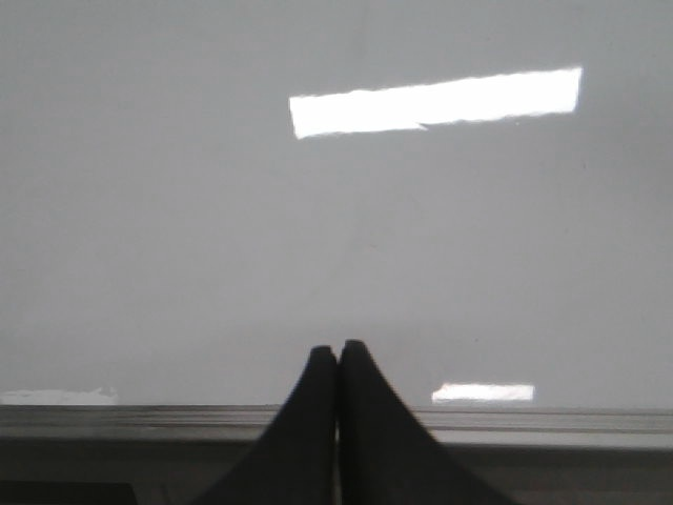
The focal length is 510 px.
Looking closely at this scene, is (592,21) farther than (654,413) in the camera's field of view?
Yes

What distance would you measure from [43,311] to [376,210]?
208 millimetres

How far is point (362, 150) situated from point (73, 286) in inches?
7.54

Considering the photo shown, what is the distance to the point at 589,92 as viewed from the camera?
0.295m

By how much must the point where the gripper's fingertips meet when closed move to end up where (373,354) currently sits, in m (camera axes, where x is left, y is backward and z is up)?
(-0.017, -0.165, -0.030)

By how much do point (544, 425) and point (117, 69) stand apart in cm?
33.3

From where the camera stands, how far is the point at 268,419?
0.279 metres

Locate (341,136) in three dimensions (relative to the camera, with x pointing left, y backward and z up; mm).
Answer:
(0, -309, 63)

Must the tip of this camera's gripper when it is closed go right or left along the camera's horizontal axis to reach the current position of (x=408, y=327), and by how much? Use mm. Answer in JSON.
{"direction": "right", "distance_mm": 36}

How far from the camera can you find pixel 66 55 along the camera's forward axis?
1.142ft

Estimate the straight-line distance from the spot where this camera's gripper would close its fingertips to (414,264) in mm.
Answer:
177

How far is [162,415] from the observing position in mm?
288

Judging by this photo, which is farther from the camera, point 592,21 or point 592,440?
point 592,21

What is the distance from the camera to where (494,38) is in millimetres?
308

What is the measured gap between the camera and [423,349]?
11.00 inches

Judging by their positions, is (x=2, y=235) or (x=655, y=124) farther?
(x=2, y=235)

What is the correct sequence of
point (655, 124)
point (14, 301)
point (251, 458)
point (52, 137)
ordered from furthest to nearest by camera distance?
1. point (52, 137)
2. point (14, 301)
3. point (655, 124)
4. point (251, 458)

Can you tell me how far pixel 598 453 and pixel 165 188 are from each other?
11.04 inches

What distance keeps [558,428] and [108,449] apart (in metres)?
0.246

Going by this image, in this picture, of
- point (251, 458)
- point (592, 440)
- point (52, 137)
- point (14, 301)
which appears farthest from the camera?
point (52, 137)

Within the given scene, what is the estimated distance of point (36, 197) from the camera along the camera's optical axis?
32.9 centimetres

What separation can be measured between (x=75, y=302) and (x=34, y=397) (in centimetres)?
5.8

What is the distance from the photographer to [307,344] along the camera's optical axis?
0.941 ft

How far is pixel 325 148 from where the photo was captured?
30.9cm

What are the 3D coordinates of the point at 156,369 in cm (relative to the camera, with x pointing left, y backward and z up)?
(10.5, -29.5, -7.3)

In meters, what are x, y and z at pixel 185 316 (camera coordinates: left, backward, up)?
(0.090, -0.299, -0.043)

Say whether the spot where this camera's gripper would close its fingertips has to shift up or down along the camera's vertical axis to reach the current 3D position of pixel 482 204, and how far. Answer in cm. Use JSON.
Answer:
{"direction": "up", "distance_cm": 5.3}
